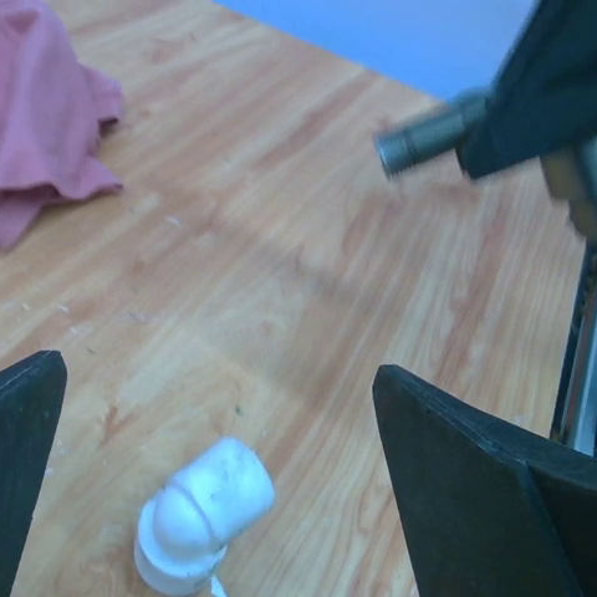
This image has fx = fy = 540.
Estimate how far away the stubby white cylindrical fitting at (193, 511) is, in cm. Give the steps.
True span ~ 3.1 cm
Opposite edges: (164, 484), (228, 543)
Span in the image = sqrt((228 - 164)**2 + (543 - 484)**2) = 87 px
Depth = focal length * true span / span in the image = 540 * 3.1 / 87 = 19.2 cm
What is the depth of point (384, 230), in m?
0.403
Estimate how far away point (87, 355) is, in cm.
28.9
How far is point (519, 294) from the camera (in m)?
0.383
